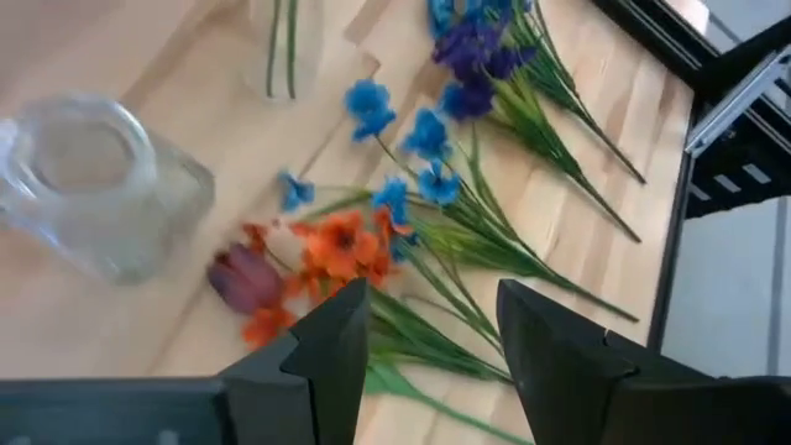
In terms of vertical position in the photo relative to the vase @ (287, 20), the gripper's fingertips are further down.
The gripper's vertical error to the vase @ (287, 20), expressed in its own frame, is 0.103 meters up.
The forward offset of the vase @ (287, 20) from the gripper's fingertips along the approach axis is 0.274 meters.
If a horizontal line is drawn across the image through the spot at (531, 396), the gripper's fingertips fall above it.
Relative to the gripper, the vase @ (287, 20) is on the left.
